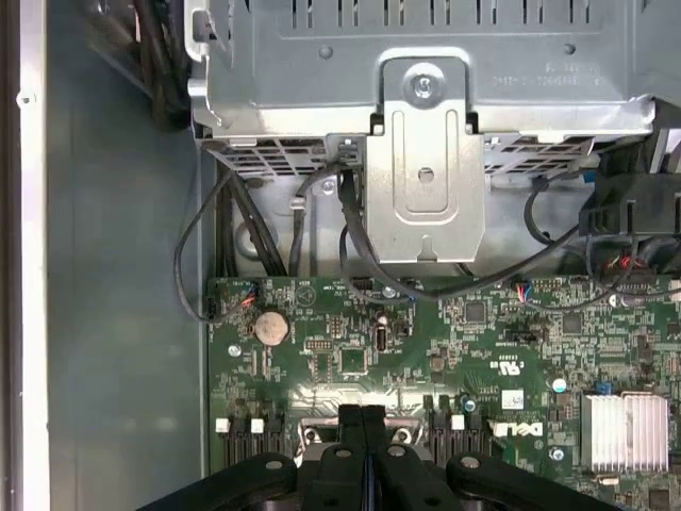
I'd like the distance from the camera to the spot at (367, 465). Maybe 112 millimeters.
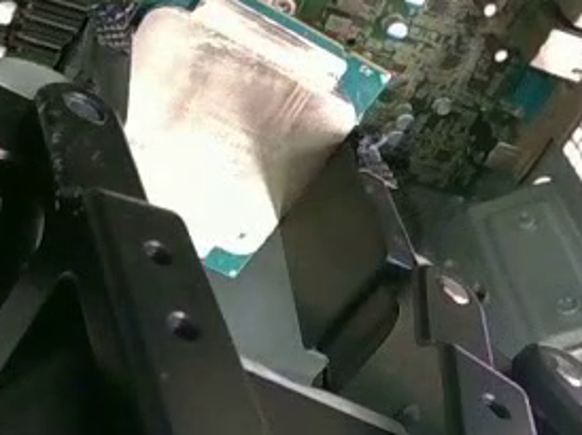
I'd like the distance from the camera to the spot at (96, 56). Maybe 126 millimeters.
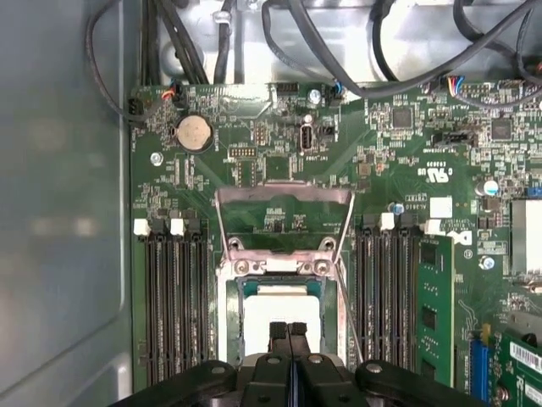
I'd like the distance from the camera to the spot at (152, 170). Maybe 201 millimeters.
